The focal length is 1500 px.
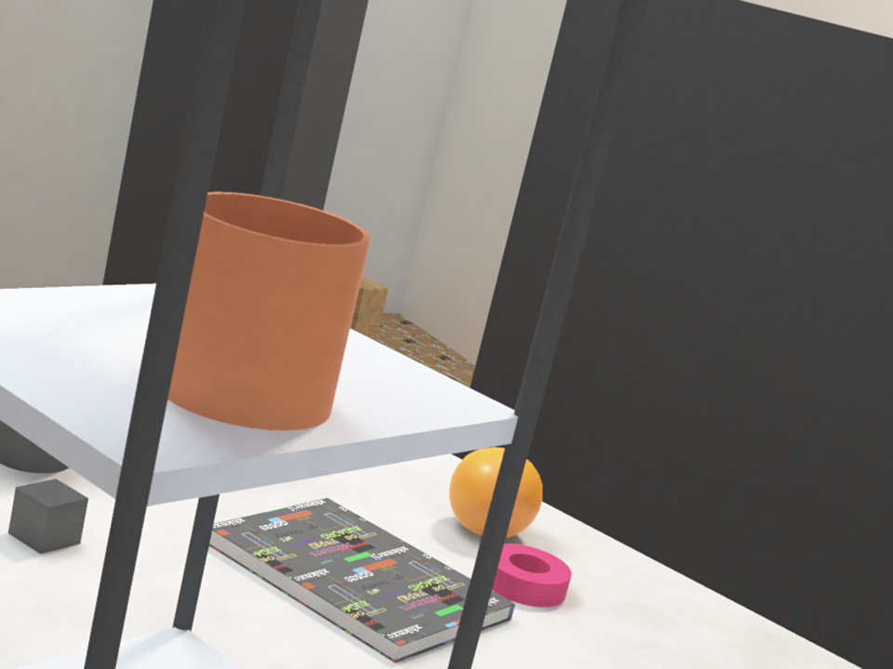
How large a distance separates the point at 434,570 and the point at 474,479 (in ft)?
0.351

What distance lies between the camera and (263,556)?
40.88 inches

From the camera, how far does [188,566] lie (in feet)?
2.959

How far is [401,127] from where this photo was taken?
16.424ft

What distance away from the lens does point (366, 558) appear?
1.073m

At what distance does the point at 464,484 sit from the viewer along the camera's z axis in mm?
1172

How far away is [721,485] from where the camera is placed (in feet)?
4.952

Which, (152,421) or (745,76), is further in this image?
(745,76)

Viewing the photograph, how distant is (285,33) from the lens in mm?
2767

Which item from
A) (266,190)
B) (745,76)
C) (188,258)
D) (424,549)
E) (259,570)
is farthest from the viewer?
(745,76)

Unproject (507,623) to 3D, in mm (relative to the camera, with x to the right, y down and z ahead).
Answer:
(43, 204, 1056)

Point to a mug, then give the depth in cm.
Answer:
(268, 312), 61.8 cm

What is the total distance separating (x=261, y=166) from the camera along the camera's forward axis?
2827 mm

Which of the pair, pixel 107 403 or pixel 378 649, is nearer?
pixel 107 403

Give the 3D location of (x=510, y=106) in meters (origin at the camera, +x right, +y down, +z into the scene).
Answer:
(0.203, -0.728, 4.783)

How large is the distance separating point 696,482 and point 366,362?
834 mm

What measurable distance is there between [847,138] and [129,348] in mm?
899

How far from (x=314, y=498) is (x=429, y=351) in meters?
3.712
